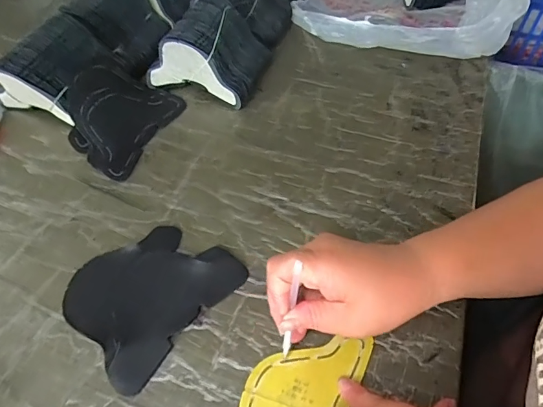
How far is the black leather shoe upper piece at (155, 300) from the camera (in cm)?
38.0
